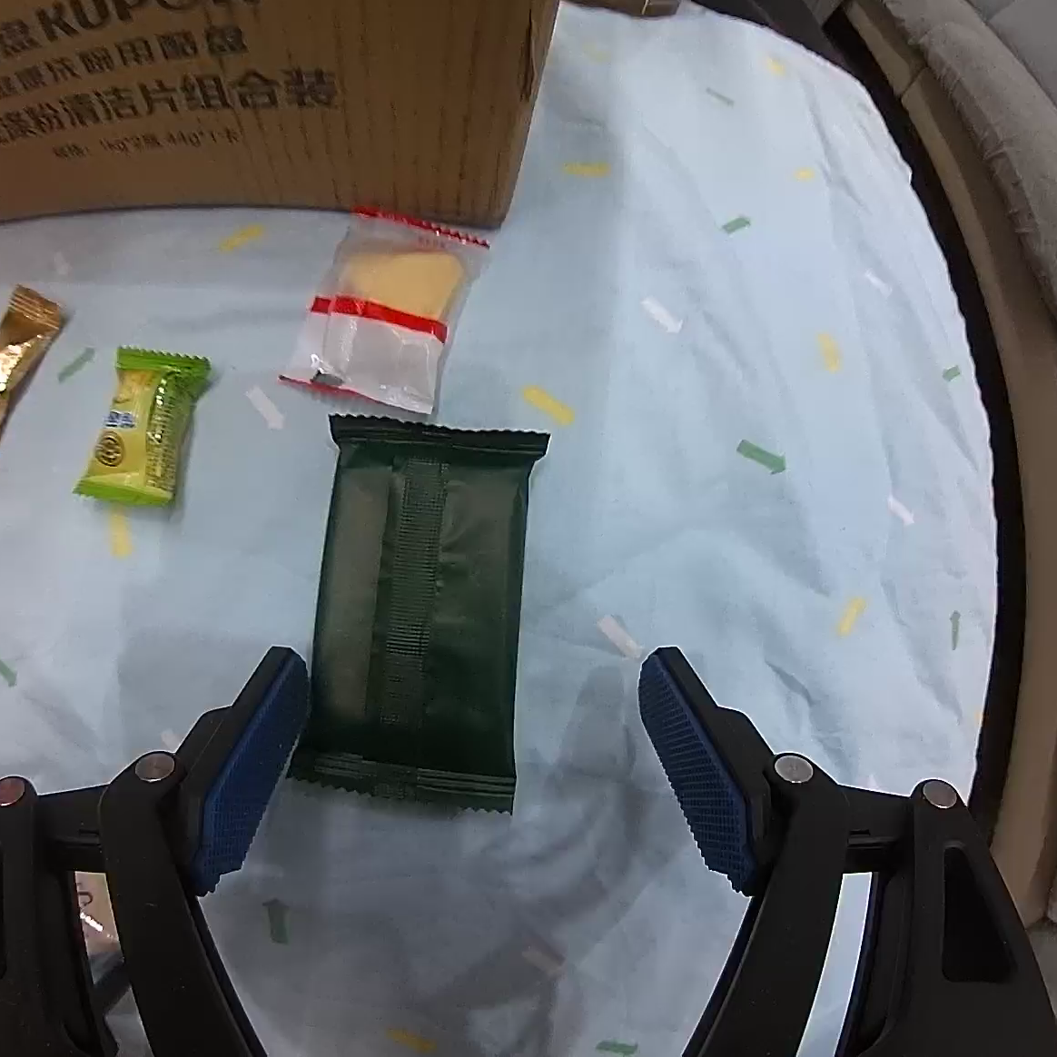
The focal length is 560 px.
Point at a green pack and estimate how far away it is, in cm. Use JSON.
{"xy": [421, 595], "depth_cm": 12.5}
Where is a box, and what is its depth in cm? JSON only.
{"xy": [249, 59], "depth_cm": 9.4}
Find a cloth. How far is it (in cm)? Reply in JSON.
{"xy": [739, 350], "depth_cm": 15.7}
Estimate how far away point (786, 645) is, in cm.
13.8
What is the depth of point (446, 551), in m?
0.13
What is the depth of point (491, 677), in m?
0.12
